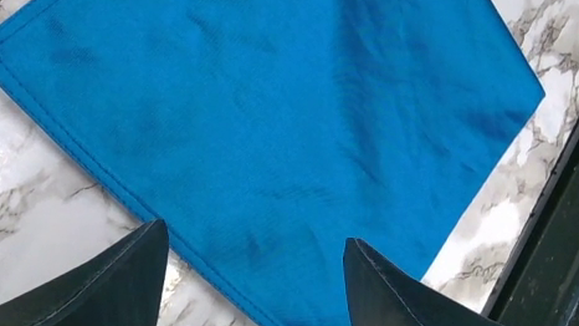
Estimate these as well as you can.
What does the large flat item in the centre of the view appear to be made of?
It appears to be made of woven fabric.
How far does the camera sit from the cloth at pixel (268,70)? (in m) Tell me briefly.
The cloth at pixel (268,70) sits about 0.253 m away.
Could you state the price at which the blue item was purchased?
The photo cannot show its price.
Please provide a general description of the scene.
A blue cloth with stitched edges lies spread over a pale, marble-patterned surface. Two dark gripper fingers extend into view from the bottom, and a dark, straight-edged object is partly visible at the lower right.
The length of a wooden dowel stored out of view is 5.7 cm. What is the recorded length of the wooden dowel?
5.7 cm.
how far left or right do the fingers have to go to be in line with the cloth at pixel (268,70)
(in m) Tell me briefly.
Probably 0.005 m to the right.
